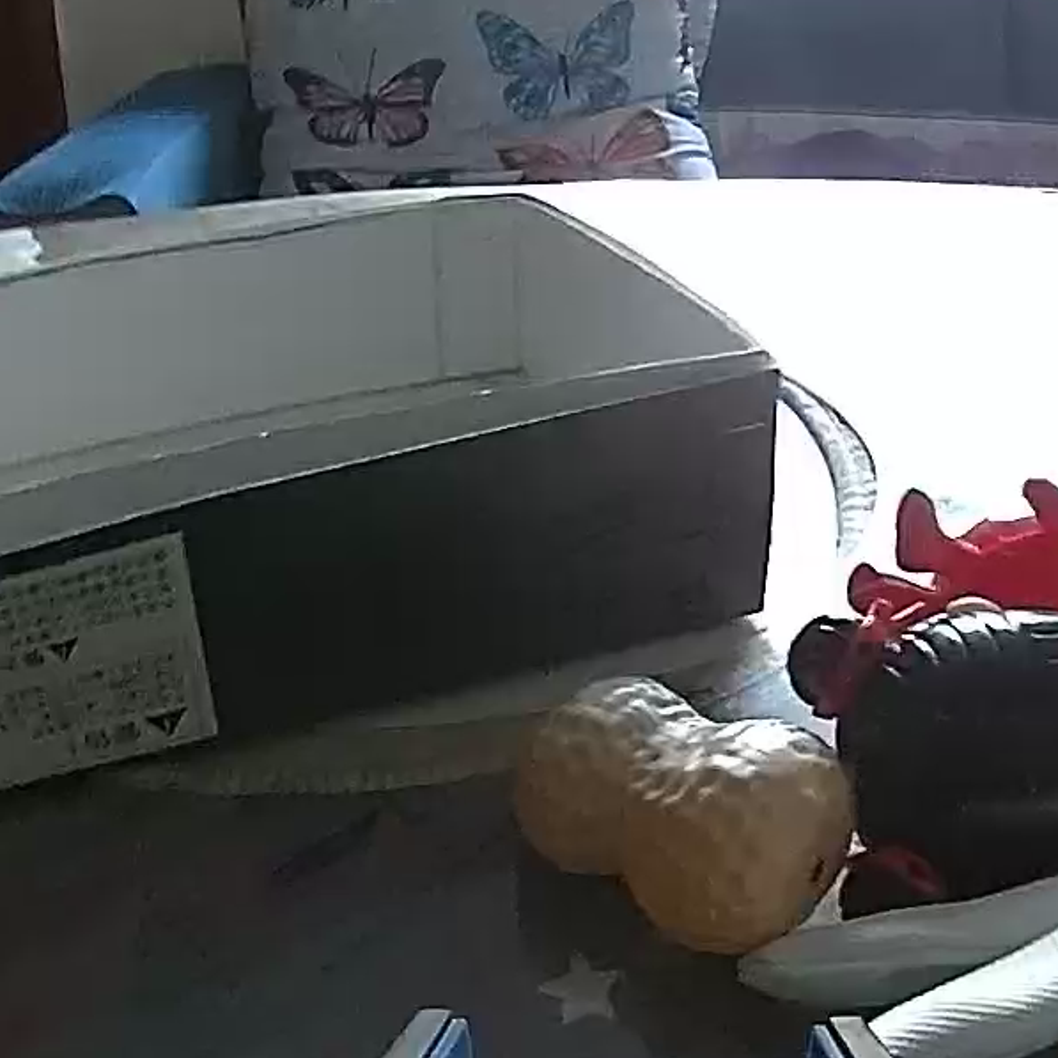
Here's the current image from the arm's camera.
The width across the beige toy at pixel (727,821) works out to four centimetres.
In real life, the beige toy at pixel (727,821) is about six centimetres long.
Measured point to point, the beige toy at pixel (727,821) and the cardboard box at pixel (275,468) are twelve centimetres apart.
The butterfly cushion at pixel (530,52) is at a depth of one hundred fifty-five centimetres.
